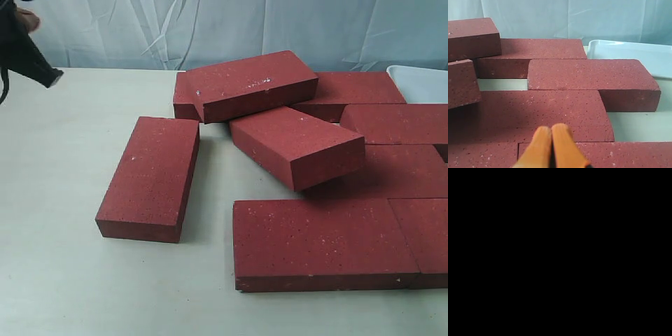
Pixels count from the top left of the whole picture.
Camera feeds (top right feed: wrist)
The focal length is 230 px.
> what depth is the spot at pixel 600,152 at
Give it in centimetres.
about 28.1cm
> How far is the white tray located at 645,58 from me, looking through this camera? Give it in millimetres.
about 632mm
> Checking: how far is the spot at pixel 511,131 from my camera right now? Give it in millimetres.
about 313mm
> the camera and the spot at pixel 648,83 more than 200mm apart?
yes
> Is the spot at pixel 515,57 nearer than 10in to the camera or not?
no
